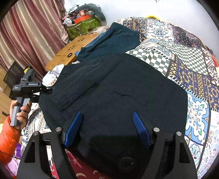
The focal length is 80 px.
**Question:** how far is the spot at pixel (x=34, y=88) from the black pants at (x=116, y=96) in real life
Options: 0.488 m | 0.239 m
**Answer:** 0.239 m

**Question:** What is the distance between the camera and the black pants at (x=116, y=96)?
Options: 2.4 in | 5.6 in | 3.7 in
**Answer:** 5.6 in

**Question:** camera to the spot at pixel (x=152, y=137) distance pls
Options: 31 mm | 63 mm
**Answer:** 63 mm

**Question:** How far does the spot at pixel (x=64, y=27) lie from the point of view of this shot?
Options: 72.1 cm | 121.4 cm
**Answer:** 121.4 cm

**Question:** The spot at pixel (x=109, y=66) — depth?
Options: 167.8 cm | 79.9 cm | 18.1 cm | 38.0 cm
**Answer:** 18.1 cm

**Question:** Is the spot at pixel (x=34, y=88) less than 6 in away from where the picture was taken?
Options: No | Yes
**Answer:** No

